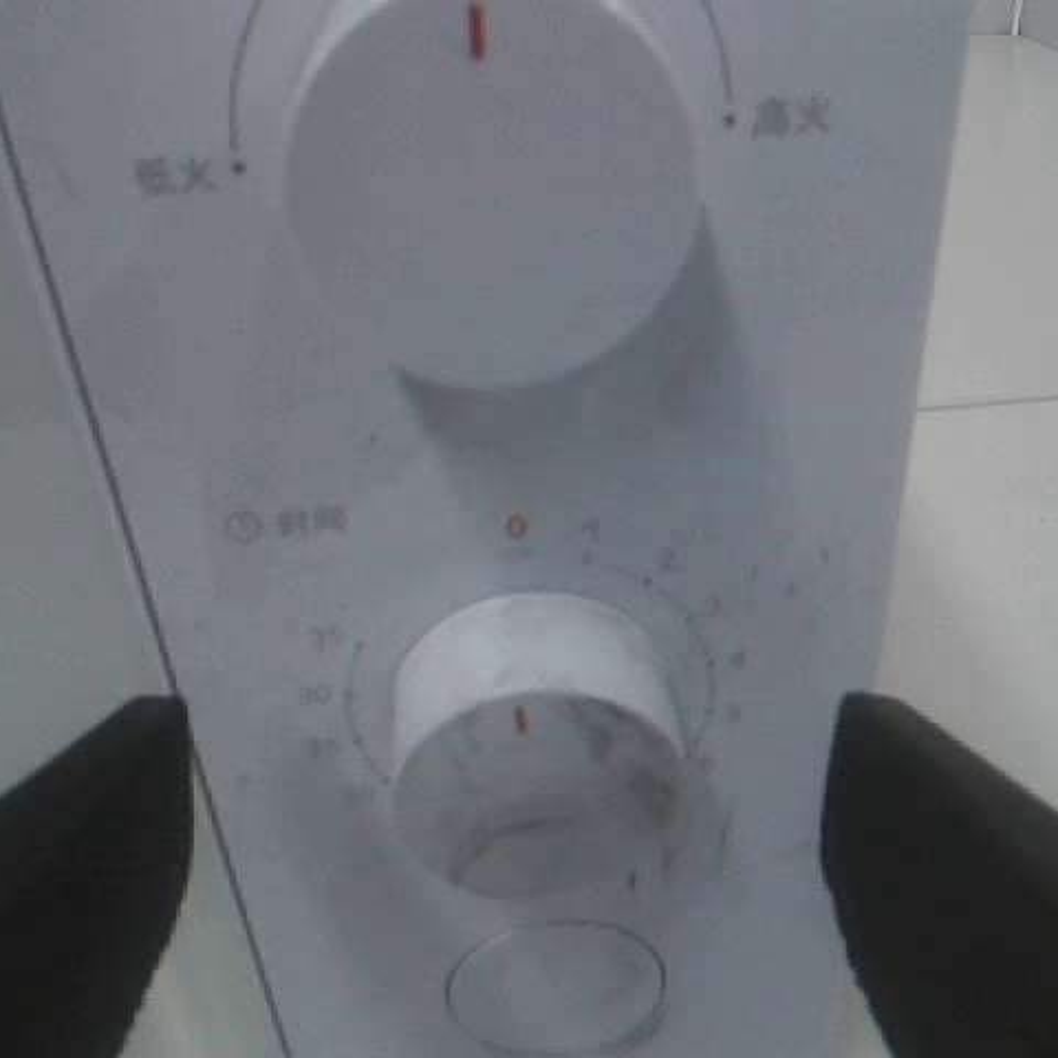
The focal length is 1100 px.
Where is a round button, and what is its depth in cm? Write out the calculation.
Pixel: (558, 984)
Edges: (448, 989), (662, 989)
Apparent size = 662 − 448 = 214 px
True size ≈ 3.5 cm
Distance from the camera = focal length × true size / apparent size = 1100 × 3.5 / 214 = 18.0 cm
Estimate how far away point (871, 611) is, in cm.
14.2
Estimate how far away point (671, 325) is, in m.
0.12
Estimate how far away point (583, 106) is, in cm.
9.1
